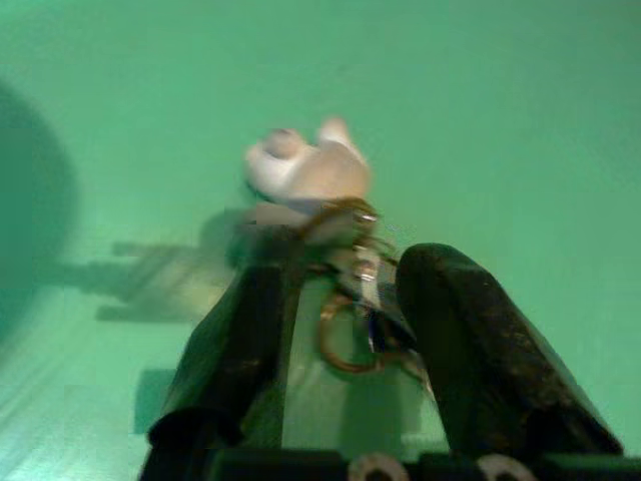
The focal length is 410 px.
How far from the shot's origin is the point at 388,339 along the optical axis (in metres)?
0.115

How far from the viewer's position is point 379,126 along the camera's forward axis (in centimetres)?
16.6

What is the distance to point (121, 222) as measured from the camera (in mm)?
121

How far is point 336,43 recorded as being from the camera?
185mm

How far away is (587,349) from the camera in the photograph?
5.76 inches

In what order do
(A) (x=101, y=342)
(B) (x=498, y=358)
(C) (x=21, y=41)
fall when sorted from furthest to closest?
(C) (x=21, y=41), (A) (x=101, y=342), (B) (x=498, y=358)

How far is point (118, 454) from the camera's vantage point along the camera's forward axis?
0.317 feet

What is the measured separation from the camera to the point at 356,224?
12.2 cm

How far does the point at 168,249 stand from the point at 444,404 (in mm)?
86

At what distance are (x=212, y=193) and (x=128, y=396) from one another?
6.2cm

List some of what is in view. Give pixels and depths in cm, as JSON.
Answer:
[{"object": "charm", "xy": [299, 169], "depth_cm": 12.5}]

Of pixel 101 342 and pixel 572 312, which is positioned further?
pixel 572 312

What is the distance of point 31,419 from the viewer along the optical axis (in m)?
0.096

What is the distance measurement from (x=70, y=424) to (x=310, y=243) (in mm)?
76

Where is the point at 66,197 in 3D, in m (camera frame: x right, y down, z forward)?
(-0.075, -0.011, 0.119)

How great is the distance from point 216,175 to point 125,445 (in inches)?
3.13

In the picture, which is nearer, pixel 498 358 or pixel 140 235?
pixel 498 358

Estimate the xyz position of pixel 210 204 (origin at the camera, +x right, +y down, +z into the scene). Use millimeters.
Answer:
(-35, -10, 128)
